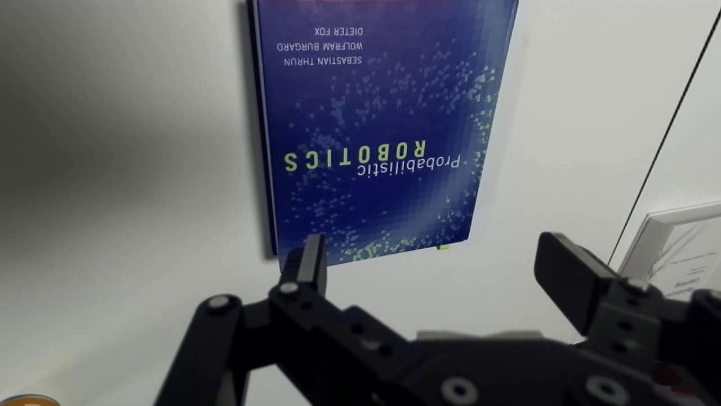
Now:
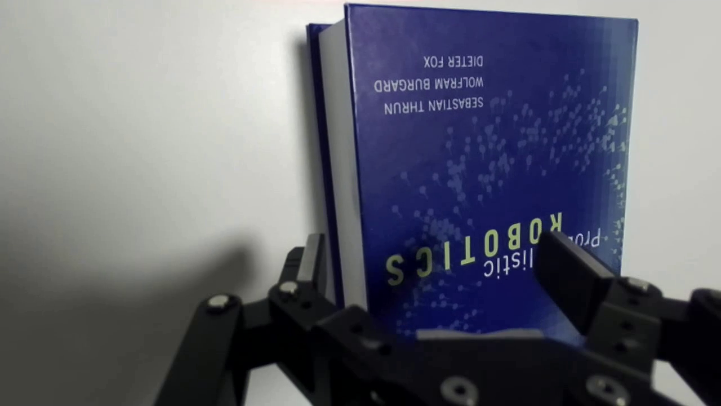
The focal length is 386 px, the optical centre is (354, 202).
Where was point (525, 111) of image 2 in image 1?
[397, 68]
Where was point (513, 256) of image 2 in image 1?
[382, 165]
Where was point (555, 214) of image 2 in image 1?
[420, 141]
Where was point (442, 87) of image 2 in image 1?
[328, 48]
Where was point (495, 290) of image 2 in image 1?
[366, 185]
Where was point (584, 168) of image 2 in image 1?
[449, 111]
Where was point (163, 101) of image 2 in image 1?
[149, 39]
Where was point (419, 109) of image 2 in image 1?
[310, 63]
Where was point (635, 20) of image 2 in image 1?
[515, 1]
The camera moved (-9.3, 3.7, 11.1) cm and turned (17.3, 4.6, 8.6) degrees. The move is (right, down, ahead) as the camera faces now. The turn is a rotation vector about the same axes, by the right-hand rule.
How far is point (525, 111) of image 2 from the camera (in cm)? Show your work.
Match in image 1: (397, 68)
Lens distortion: small
Corrected for the turn = (397, 68) rotated by (-17.3, -4.6, -8.6) degrees = (353, 187)
Disparity in x = 353 − 525 = -172 px
Pixels from centre = 353 − 354 = -1 px
Depth = (focal length × move right − pixels from centre × move ahead) ÷ disparity = (386 × (-9.3) − (-1) × 11.1) ÷ (-172) = (-3589.8 − (-11.1)) ÷ (-172) = -3578.7 ÷ (-172) = 20.8 cm
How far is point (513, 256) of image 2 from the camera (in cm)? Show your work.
Match in image 1: (382, 165)
Lens distortion: small
Corrected for the turn = (382, 165) rotated by (-17.3, -4.6, -8.6) degrees = (354, 281)
Disparity in x = 354 − 513 = -159 px
Pixels from centre = 354 − 354 = 0 px
Depth = (focal length × move right − pixels from centre × move ahead) ÷ disparity = (386 × (-9.3) − 0 × 11.1) ÷ (-159) = (-3589.8 − 0) ÷ (-159) = -3589.8 ÷ (-159) = 22.6 cm
